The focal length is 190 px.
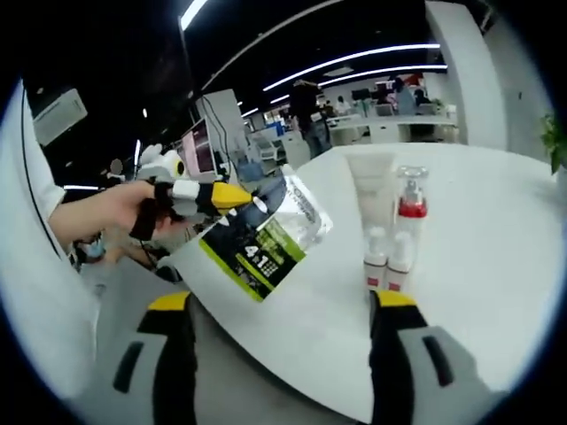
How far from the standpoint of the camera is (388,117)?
8.689ft

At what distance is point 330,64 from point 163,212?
208.10 inches

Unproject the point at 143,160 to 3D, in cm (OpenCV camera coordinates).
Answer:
(-21.3, -7.9, 22.0)

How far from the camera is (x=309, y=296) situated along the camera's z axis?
266 millimetres

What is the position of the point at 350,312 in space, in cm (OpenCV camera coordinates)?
(9.4, 13.9, 21.5)

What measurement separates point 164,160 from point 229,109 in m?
4.960

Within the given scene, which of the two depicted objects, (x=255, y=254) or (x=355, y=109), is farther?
(x=355, y=109)

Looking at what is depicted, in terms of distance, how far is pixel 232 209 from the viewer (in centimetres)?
21.8

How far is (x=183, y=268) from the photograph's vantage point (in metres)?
0.438

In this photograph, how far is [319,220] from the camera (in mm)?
228

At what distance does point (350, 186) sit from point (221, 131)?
446.2 centimetres

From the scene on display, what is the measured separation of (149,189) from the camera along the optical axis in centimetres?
19.9

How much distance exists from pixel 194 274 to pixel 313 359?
0.346m

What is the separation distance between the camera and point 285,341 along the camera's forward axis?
0.675ft

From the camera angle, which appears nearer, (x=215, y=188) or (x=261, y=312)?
(x=215, y=188)

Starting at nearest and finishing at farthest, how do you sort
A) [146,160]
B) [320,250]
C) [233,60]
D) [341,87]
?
[146,160] < [320,250] < [233,60] < [341,87]

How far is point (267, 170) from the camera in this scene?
3.802 metres

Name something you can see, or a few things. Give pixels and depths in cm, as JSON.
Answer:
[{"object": "thin sachet", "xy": [266, 235], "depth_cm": 22.0}]
